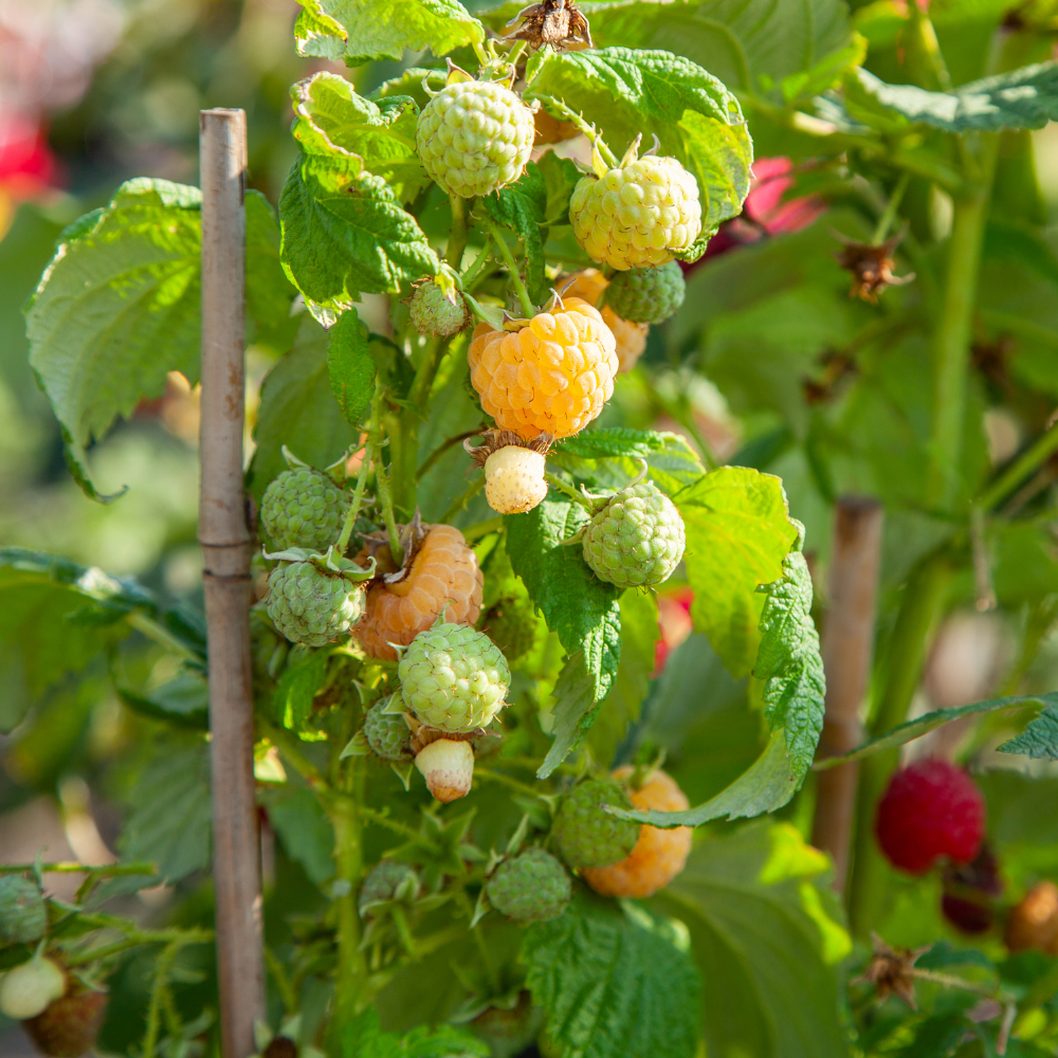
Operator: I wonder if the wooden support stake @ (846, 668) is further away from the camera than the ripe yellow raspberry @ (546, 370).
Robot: Yes.
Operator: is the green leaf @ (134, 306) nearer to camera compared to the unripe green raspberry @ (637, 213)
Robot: No.
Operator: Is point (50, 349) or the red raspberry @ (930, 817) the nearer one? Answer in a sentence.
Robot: Point (50, 349) is closer to the camera.
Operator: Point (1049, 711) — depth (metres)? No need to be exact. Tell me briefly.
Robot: Maybe 0.24 m.
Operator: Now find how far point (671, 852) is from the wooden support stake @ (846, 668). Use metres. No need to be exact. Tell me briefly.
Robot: Approximately 0.08 m.
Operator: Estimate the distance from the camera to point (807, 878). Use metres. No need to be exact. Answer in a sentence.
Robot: It's about 0.29 m away.
